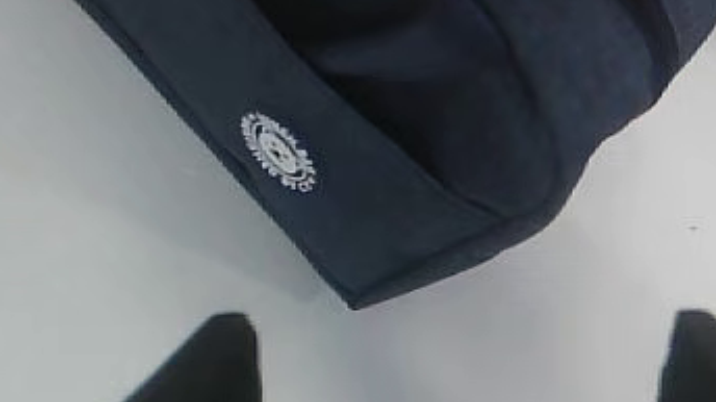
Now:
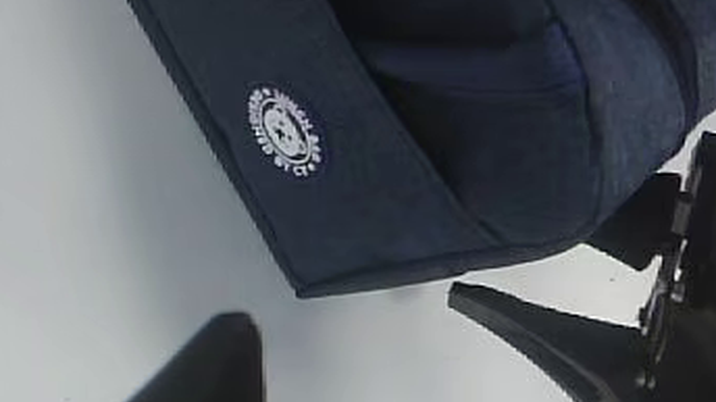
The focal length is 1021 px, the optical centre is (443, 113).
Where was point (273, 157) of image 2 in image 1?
[279, 178]
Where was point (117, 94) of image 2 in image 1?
[137, 149]
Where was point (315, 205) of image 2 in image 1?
[329, 216]
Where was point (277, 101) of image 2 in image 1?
[262, 123]
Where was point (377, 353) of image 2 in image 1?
[452, 349]
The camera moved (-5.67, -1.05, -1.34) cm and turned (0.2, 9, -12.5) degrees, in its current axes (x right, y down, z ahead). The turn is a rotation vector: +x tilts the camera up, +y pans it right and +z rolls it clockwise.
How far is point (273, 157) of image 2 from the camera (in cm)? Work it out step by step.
Same point in image 1: (279, 178)
Lens distortion: small
Without the rotation = (279, 178) rotated by (-0.2, -9, 12.5) degrees = (99, 128)
Shift in x = 99 - 273 = -174 px
Pixels from centre = 99 - 443 = -344 px
Depth = (focal length × move right - pixels from centre × move ahead) / shift = (1021 × (-5.67) - (-344) × (-1.34)) / (-174) = (-5789.07 - 460.96) / (-174) = -6250.03 / (-174) = 35.9 cm
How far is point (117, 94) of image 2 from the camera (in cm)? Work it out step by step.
Same point in image 1: (137, 149)
Lens distortion: small
Without the rotation = (137, 149) rotated by (-0.2, -9, 12.5) degrees = (-48, 65)
Shift in x = -48 - 117 = -165 px
Pixels from centre = -48 - 443 = -491 px
Depth = (focal length × move right - pixels from centre × move ahead) / shift = (1021 × (-5.67) - (-491) × (-1.34)) / (-165) = (-5789.07 - 657.94) / (-165) = -6447.01 / (-165) = 39.1 cm
